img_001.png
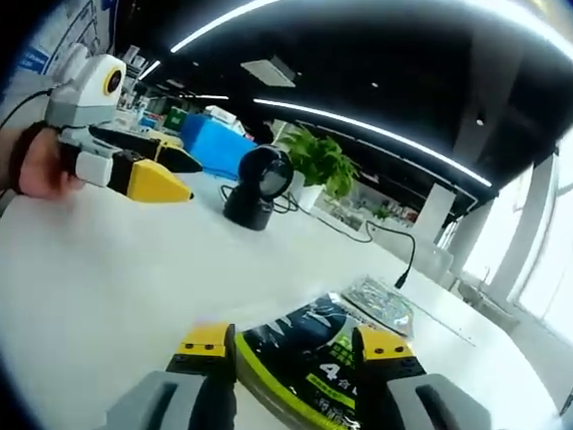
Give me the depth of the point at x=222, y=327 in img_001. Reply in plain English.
Close to 0.3 feet.
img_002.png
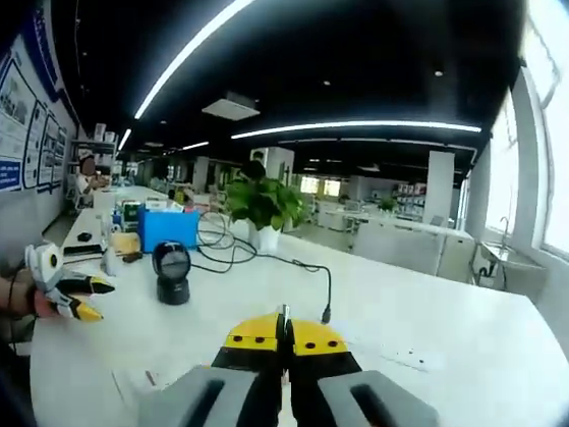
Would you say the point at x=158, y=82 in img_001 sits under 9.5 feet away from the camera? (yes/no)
no
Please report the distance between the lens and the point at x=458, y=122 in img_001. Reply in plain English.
It's about 6.8 feet away.
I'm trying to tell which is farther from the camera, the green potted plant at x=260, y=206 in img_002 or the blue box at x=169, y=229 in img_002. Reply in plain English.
It would be the green potted plant.
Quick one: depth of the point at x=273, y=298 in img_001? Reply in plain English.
Close to 0.6 feet.
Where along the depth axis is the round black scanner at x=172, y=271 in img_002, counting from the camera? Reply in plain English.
It's roughly 1.3 feet from the lens.
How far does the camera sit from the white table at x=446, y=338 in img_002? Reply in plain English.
I'd estimate 1.0 feet.
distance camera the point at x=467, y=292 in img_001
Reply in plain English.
4.5 feet, roughly.
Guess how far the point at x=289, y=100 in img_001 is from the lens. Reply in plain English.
That's 14.8 feet.
